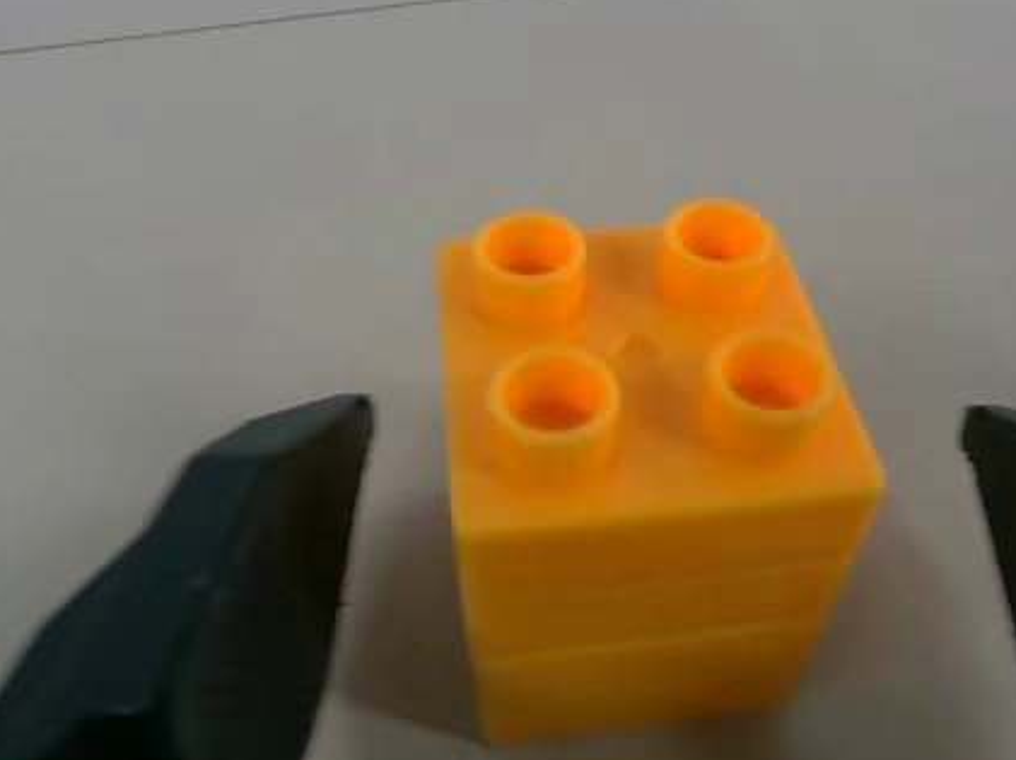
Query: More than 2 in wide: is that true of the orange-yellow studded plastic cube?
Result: no
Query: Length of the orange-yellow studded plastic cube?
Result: around 2.0 in
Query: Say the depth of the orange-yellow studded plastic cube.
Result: around 3.0 in
